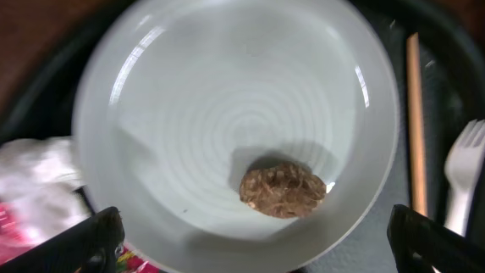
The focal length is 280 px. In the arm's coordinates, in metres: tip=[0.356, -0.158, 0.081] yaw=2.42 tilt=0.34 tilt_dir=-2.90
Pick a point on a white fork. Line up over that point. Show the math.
White fork: at (469, 149)
Going straight down, the gripper lands at: (231, 152)
Error right in the picture ≈ 0.180 m
Error up in the picture ≈ -0.005 m
Picture right, in the arm's axes = (cos(yaw), sin(yaw)) = (cos(2.42), sin(2.42)) = (-0.751, 0.661)
Picture up, in the arm's axes = (-sin(yaw), cos(yaw)) = (-0.661, -0.751)
Move = error right · picture right + error up · picture up = 0.180 · (-0.751, 0.661) + (-0.005) · (-0.661, -0.751) = (-0.132, 0.123) m
New position = tip + move = (0.356, -0.158) + (-0.132, 0.123) = (0.224, -0.035) m
Distance to move = √((-0.132)² + 0.123²) = 0.180 m
Lined up to begin with (within 0.02 m)? 0.180 ≥ 0.02, so no
